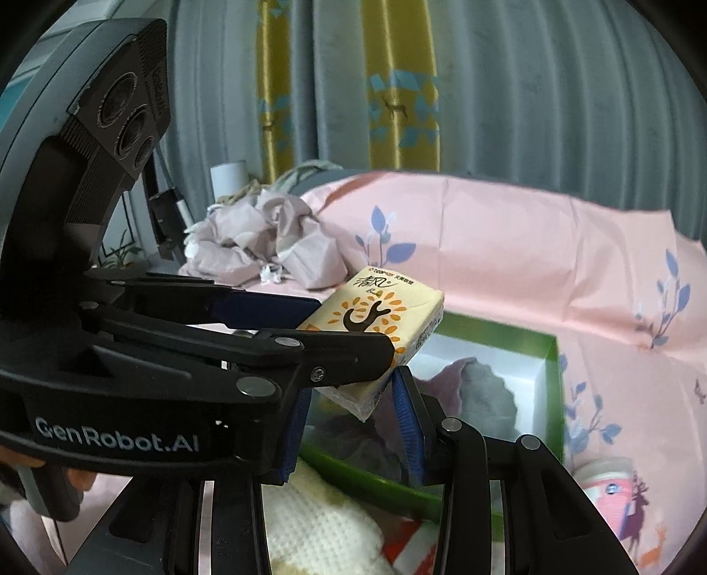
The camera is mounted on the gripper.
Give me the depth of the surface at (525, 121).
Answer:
21.9 inches
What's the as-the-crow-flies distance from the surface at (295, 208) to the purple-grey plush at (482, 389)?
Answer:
16.1 inches
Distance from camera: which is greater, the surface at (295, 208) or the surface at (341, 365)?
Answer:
the surface at (295, 208)
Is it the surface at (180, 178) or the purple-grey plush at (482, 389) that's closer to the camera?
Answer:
the purple-grey plush at (482, 389)
